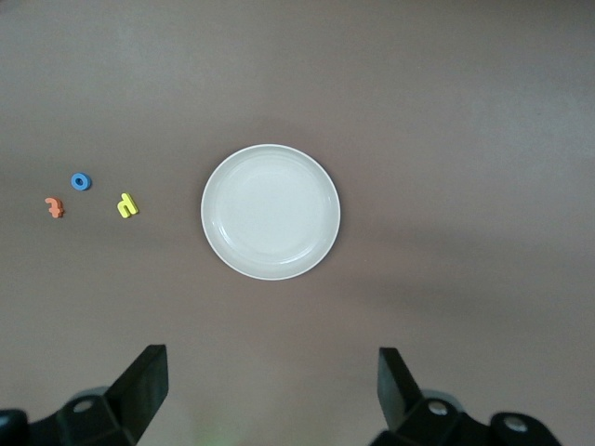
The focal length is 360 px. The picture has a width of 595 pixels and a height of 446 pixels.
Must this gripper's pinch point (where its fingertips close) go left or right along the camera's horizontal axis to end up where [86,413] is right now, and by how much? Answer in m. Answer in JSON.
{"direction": "left", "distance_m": 0.050}

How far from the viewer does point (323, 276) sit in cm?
56.1

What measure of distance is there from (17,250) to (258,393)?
0.46 meters

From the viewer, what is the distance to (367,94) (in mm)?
494

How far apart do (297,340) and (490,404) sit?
0.35 meters

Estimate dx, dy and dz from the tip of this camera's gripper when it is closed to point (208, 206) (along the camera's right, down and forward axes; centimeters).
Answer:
(-12.1, -8.5, 35.7)

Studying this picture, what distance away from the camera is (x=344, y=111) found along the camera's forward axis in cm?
50.1

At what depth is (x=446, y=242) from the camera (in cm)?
54.2

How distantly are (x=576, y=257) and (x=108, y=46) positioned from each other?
0.75 metres

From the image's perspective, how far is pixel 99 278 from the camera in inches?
22.55

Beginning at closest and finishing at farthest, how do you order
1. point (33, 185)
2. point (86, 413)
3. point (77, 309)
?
point (86, 413) → point (33, 185) → point (77, 309)

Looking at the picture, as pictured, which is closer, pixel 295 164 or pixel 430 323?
pixel 295 164

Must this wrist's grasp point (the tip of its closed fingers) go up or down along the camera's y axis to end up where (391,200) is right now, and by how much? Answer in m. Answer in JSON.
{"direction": "up", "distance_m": 0.095}

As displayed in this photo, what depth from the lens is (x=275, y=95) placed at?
498 mm

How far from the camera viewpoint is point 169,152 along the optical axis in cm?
52.1

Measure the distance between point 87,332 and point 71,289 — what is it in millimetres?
79

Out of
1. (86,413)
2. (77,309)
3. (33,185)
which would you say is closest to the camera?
(86,413)

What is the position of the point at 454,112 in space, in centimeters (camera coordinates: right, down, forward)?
(21.4, -15.5, 49.7)

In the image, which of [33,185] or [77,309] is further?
[77,309]

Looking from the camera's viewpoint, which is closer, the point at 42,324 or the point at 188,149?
the point at 188,149

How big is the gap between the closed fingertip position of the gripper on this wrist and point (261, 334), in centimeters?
44.4

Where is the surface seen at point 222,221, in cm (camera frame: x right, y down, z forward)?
(-11.5, -0.4, 53.6)

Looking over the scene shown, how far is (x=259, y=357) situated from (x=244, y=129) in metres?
0.37

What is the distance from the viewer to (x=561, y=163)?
510 millimetres

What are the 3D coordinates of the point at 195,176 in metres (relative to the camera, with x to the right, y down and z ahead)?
(-0.153, -0.071, 0.529)

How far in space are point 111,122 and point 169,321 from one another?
0.32 m

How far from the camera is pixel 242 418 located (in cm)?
62.9
